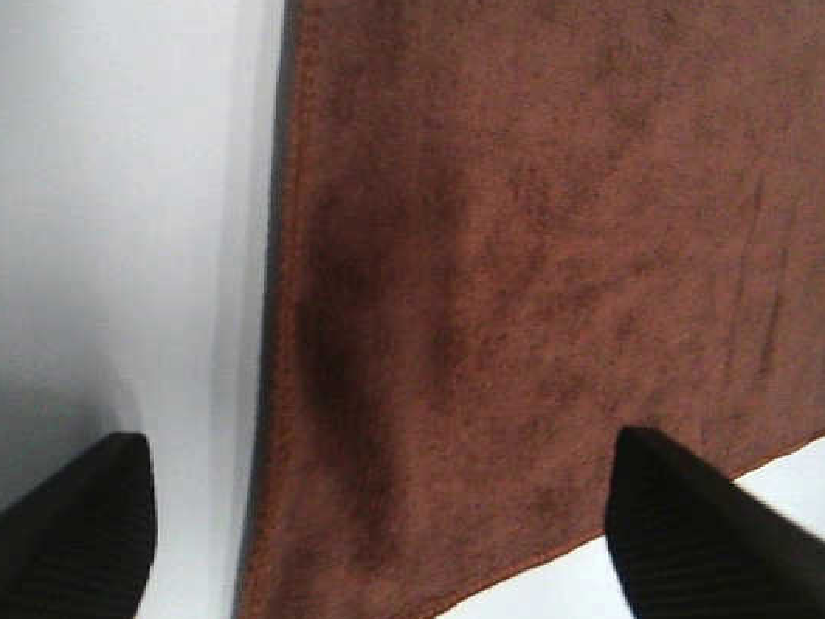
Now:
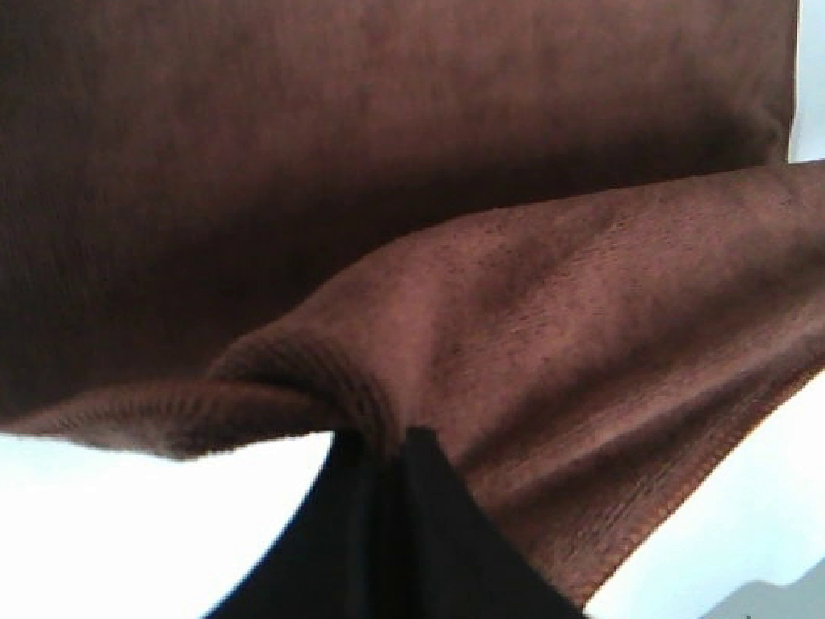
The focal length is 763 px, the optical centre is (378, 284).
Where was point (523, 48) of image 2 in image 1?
[698, 271]
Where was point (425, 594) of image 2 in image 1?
on the gripper
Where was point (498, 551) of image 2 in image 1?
on the gripper
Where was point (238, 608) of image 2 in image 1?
on the gripper
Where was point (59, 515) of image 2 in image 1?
out of view
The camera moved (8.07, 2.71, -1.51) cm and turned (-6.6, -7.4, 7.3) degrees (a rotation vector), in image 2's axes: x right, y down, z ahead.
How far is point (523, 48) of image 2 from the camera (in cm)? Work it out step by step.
In image 1: (698, 271)
Lens distortion: small
Corrected for the turn = (698, 271) rotated by (6.6, 7.4, -7.3) degrees = (815, 128)
Disparity in x = 815 - 523 = 292 px
Pixels from centre = 815 - 378 = 437 px
Depth = (focal length * move right - pixels from centre * move ahead) / disparity = (763 * 8.07 - 437 * (-1.51)) / 292 = (6157.41 - (-659.87)) / 292 = 6817.28 / 292 = 23.3 cm
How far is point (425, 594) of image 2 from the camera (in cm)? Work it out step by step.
In image 1: it moves with the camera, so can't triangulate
Depth ≈ 7.4 cm
